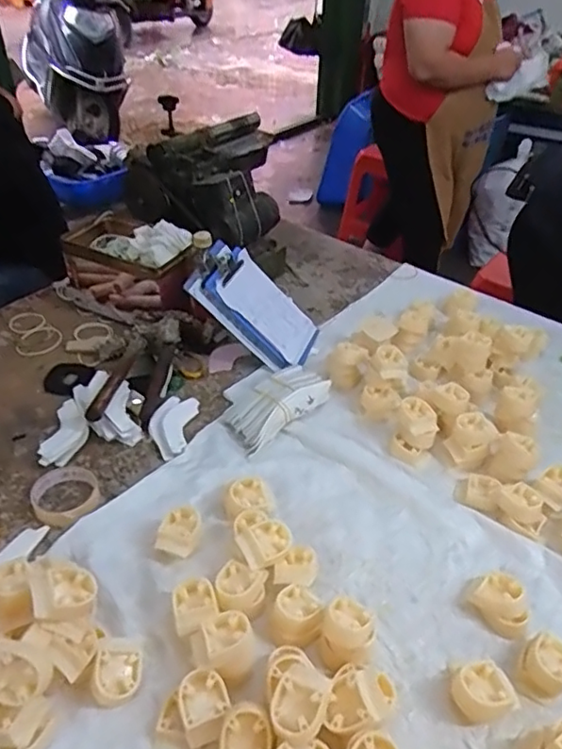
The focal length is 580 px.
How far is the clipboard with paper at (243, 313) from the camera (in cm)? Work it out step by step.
Edge pixels: (206, 261), (308, 356)
Actual span ≈ 24.4 cm
Span in pixels = √((308 − 206)² + (356 − 261)²) = 139 px
Depth = focal length × actual span ÷ span in pixels = 580 × 24.4 ÷ 139 = 101.8 cm
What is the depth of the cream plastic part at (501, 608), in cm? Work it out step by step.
Edge pixels: (474, 580), (522, 634)
Actual span ≈ 8.4 cm
Span in pixels = √((522 − 474)² + (634 − 580)²) = 72 px
Depth = focal length × actual span ÷ span in pixels = 580 × 8.4 ÷ 72 = 67.7 cm
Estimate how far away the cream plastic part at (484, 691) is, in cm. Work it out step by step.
Edge pixels: (464, 664), (497, 717)
Actual span ≈ 6.4 cm
Span in pixels = √((497 − 464)² + (717 − 664)²) = 62 px
Depth = focal length × actual span ÷ span in pixels = 580 × 6.4 ÷ 62 = 59.9 cm
